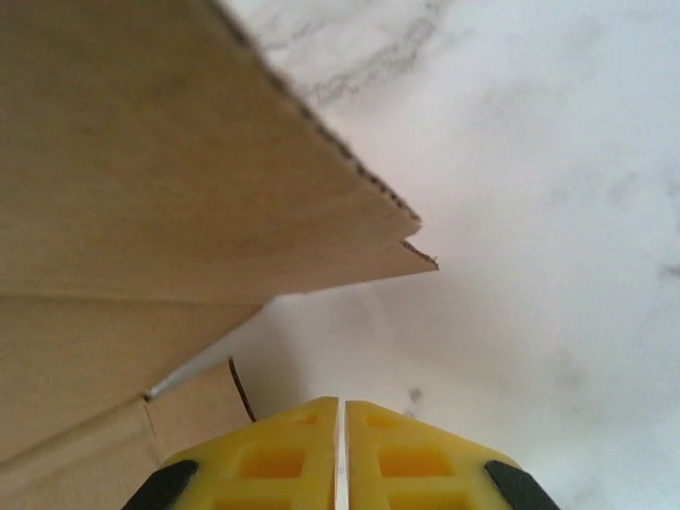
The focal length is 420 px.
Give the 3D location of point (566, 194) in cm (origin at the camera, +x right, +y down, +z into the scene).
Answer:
(5.4, -1.5, 9.9)

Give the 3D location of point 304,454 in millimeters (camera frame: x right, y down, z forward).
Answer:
(-6, 32, 68)

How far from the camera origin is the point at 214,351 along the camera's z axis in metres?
0.129

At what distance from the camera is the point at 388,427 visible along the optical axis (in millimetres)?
76

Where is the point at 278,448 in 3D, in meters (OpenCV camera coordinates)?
(-0.010, 0.032, 0.071)

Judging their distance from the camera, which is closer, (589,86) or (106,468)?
(589,86)

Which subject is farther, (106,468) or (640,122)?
(106,468)

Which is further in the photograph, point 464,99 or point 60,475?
point 60,475

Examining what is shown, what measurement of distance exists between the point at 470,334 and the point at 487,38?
76mm

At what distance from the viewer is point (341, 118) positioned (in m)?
0.119

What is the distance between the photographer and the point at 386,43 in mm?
115

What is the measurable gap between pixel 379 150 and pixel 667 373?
85 millimetres

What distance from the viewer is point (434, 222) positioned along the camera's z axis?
109 mm

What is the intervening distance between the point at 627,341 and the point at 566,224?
2.9 cm

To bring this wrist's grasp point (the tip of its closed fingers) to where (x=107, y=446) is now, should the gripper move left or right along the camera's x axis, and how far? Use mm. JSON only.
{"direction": "left", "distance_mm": 77}

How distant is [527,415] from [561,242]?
42 millimetres

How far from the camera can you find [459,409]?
4.13 inches

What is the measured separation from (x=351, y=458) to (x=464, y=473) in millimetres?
17

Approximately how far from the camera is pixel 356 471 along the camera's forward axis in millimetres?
62

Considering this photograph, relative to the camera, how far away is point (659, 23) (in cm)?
9.4

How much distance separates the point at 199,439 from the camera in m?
0.129

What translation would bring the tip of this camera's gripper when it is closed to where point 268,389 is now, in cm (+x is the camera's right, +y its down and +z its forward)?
(-2.2, 0.2, 2.9)

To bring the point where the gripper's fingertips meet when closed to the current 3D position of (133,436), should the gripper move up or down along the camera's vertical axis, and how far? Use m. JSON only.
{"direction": "down", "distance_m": 0.022}

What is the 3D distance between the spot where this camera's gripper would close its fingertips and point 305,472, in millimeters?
32

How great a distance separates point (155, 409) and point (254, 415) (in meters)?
0.036
